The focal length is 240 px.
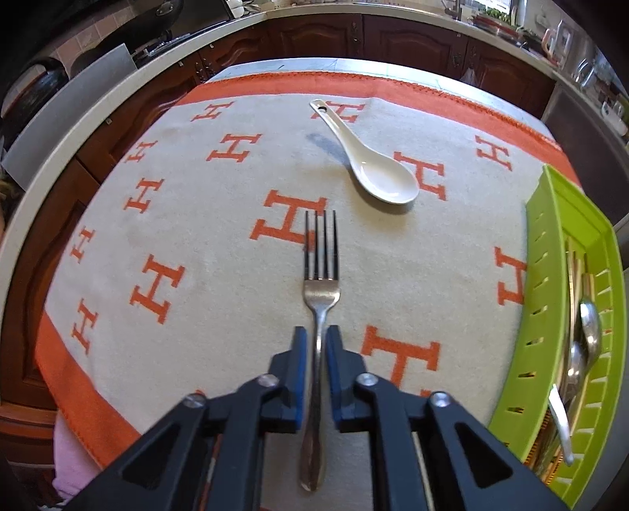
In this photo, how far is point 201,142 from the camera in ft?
0.716

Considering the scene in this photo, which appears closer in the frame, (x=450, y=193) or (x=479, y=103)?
(x=450, y=193)

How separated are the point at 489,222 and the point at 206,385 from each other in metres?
0.228

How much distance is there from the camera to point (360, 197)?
0.539 ft

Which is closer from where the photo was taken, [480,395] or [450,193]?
[480,395]

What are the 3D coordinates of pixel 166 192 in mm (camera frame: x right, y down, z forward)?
(-144, -75, 191)

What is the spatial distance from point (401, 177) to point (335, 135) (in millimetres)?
63

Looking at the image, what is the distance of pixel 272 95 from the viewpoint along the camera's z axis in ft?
0.811

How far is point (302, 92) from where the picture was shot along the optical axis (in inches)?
9.57

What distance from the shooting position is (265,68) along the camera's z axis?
318mm

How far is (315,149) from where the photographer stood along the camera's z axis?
190 millimetres

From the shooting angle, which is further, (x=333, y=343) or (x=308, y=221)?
(x=308, y=221)

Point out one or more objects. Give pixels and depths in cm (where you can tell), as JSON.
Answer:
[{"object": "fork", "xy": [319, 291], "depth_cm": 13.7}, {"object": "green tray", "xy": [550, 299]}, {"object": "orange-patterned cloth", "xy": [220, 244], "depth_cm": 16.0}, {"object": "white spoon", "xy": [374, 165], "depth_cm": 16.8}]

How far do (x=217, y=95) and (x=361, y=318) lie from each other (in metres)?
0.372

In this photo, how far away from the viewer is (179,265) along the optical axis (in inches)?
6.17

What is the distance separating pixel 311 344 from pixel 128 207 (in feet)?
0.770

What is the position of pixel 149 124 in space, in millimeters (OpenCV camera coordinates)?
(-366, -322, 360)

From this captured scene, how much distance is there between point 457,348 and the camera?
11.8 centimetres
